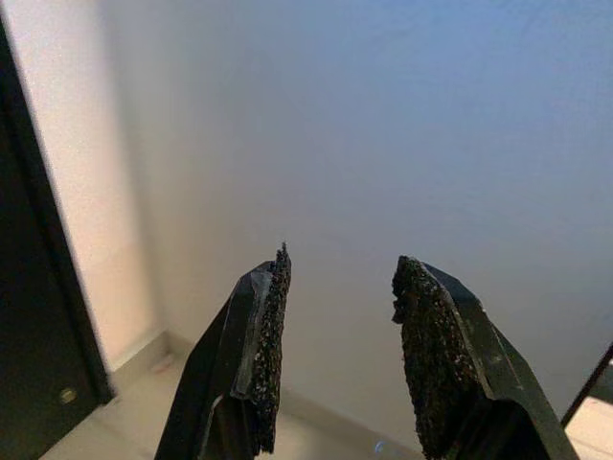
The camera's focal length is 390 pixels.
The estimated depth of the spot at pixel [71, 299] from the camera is 80.2 cm.
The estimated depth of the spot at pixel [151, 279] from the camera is 97.1 cm.
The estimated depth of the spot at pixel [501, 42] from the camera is 47.4 cm.
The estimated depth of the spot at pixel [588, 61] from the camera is 44.9 cm.
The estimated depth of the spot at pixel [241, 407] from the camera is 6.7 cm.
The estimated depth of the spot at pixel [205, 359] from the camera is 7.4 cm.
